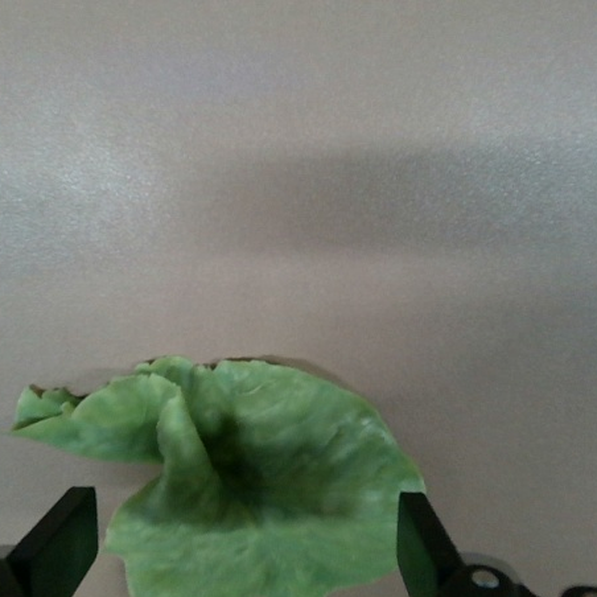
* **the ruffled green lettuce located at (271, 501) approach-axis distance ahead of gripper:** 0.016 m
